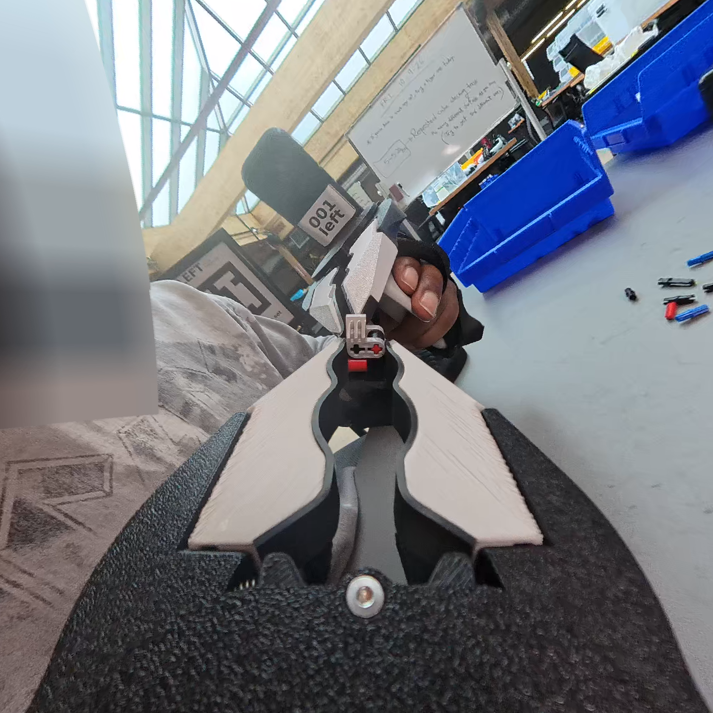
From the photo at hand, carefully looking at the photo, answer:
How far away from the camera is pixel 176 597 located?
0.177 ft

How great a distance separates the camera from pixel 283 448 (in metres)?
0.082

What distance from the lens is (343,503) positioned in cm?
29.3

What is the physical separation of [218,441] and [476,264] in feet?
1.591

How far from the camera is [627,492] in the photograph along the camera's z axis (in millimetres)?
152

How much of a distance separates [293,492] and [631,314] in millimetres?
290

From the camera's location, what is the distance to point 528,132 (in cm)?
394.8

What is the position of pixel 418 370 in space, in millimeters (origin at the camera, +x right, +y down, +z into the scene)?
(21, 5, 112)

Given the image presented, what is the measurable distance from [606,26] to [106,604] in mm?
5118

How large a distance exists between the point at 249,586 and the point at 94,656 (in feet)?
0.071

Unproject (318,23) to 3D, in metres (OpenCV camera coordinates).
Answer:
(-0.457, -4.219, 4.641)

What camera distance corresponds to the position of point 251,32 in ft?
16.123

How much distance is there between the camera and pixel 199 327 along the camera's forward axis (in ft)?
1.135

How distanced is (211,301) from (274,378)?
10.4 centimetres

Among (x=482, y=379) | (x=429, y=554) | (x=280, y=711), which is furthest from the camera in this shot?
(x=482, y=379)

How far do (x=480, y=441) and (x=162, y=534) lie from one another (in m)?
0.071

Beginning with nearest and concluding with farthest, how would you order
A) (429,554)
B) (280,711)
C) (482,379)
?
(280,711) → (429,554) → (482,379)

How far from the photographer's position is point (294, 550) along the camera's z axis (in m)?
0.067

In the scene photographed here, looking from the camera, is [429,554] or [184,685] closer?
[184,685]

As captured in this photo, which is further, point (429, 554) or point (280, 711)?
point (429, 554)

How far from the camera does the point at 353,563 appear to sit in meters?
0.249

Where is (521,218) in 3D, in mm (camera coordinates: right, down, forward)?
(329, -271, 682)

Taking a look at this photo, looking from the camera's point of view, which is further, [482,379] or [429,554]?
[482,379]
